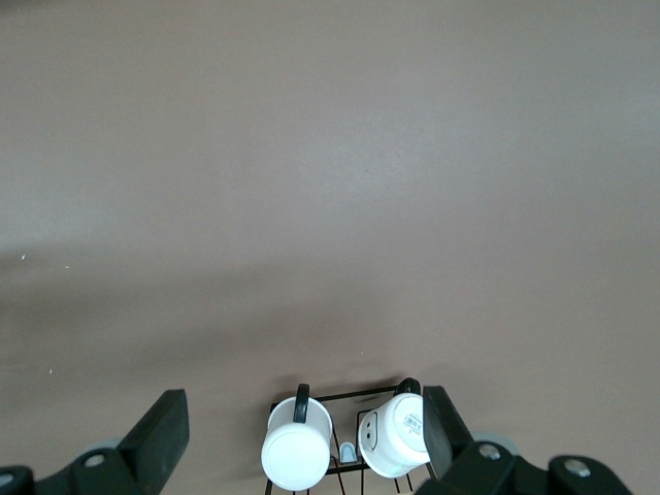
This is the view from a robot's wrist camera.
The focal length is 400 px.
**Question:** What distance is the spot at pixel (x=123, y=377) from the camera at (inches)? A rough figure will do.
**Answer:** ~25 in.

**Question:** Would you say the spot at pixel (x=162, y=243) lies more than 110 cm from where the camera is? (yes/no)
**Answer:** No.

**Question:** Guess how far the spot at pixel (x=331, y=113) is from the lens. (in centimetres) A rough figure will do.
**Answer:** ~59 cm.

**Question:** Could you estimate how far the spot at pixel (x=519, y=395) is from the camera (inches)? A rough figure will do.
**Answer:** ~26 in.

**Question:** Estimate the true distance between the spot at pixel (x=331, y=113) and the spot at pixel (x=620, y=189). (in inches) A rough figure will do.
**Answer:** ~18 in.

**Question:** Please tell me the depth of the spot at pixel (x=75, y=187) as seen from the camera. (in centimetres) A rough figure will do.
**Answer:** ~59 cm.

